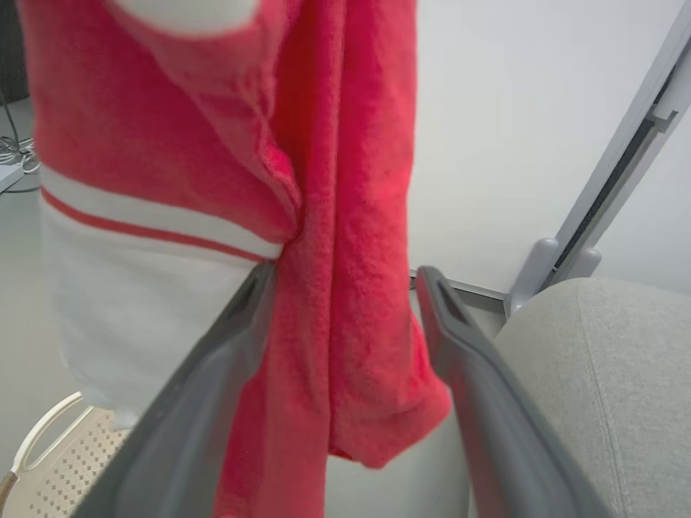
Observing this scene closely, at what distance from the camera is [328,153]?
0.092m

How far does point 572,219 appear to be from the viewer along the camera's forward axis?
2.070 feet

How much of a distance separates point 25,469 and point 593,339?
60.5 cm

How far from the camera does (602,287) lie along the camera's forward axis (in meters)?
0.406

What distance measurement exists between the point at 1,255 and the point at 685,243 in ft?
4.643

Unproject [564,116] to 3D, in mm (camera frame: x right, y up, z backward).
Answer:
(342, 224, -535)

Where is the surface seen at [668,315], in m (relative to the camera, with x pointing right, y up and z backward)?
(0.339, -0.060, -0.354)

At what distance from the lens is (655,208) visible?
575mm

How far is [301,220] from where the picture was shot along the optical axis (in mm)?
99

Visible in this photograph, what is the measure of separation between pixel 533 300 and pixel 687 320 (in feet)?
0.524

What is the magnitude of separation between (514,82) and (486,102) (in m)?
0.047

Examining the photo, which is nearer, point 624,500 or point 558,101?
point 624,500

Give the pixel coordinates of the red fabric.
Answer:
(337,216)

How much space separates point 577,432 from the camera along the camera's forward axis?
0.281m

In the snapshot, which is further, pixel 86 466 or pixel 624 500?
pixel 86 466

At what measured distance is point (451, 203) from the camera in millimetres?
675

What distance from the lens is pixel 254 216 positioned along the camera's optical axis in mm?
100

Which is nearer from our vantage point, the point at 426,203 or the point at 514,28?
the point at 514,28
